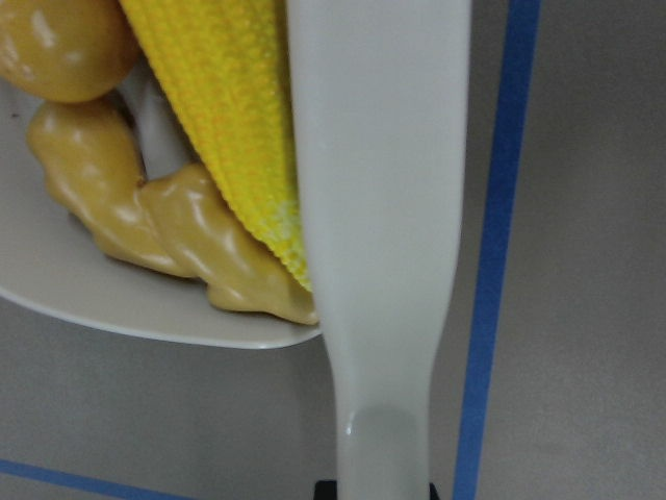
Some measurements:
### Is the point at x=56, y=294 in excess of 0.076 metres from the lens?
yes

